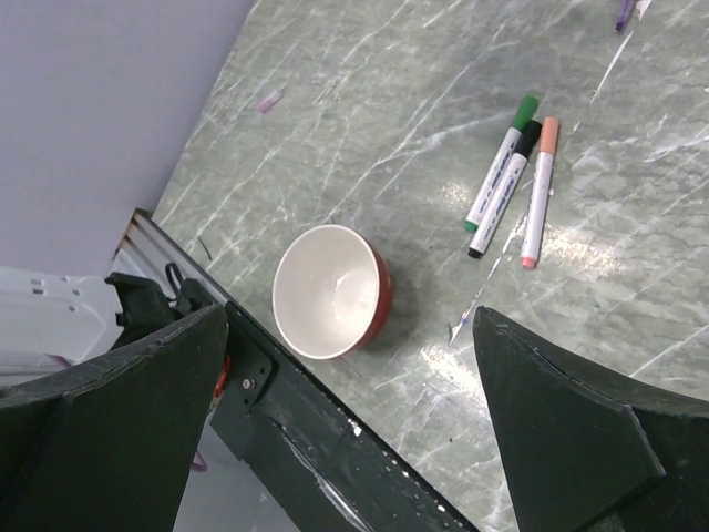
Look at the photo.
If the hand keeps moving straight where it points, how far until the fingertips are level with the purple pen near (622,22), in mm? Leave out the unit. 282
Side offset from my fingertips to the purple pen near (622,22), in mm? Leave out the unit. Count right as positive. +207
